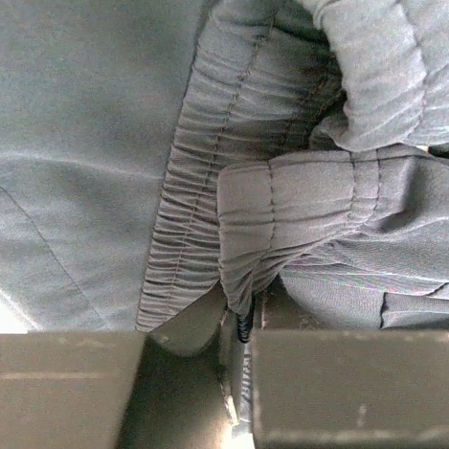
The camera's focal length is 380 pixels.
- How far the fingers are from the gathered elastic waistband at x=256, y=101?
- 7.9 centimetres
